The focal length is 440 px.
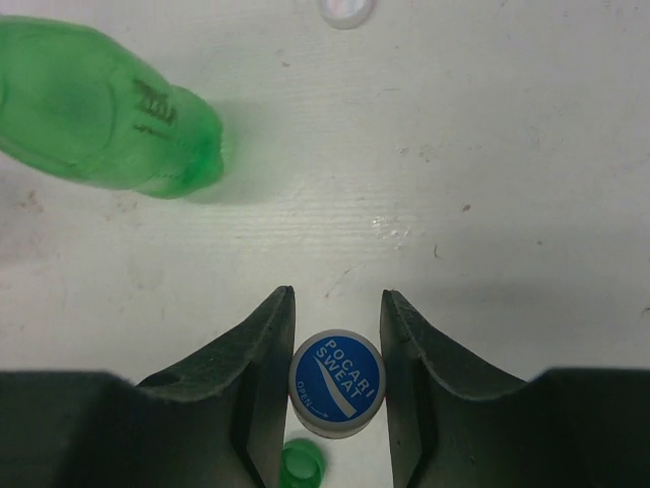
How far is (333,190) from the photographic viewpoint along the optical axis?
0.252 m

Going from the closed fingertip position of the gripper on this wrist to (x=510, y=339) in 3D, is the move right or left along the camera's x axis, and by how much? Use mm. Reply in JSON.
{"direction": "right", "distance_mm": 96}

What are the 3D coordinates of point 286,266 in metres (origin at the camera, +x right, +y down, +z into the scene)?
(-0.022, 0.013, 0.257)

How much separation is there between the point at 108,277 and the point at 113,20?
16.0cm

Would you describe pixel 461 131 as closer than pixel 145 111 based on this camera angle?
No

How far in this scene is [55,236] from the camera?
0.287 metres

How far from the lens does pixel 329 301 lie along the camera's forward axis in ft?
0.827

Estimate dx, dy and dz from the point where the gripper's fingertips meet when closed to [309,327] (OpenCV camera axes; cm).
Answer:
(-1.3, 3.0, 10.5)

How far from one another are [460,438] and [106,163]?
16.7 cm

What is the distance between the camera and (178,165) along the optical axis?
0.698ft

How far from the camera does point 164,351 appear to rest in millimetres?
272

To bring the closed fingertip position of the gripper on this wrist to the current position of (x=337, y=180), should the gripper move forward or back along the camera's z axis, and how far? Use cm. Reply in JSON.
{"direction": "forward", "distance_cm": 10.2}

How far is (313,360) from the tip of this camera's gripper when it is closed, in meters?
0.034

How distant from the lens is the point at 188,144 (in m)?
0.213

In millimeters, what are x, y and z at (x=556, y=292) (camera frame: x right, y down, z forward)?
(123, 26, 228)

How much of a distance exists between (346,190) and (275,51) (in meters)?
0.092

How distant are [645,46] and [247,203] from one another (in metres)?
0.231

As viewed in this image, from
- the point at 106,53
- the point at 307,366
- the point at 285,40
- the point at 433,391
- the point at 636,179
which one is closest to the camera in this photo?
the point at 433,391

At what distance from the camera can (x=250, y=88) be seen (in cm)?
26.1

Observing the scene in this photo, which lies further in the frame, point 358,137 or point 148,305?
point 148,305

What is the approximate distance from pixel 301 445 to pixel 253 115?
0.191 m

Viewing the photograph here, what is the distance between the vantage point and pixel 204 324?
0.876 ft

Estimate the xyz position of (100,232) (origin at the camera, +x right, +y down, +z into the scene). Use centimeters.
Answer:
(-14.0, -0.7, 28.1)

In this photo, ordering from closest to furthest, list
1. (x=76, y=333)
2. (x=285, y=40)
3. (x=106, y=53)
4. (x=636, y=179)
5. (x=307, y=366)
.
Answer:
(x=307, y=366) < (x=106, y=53) < (x=636, y=179) < (x=285, y=40) < (x=76, y=333)

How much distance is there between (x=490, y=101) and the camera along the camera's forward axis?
23.5cm

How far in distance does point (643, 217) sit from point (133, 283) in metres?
0.291
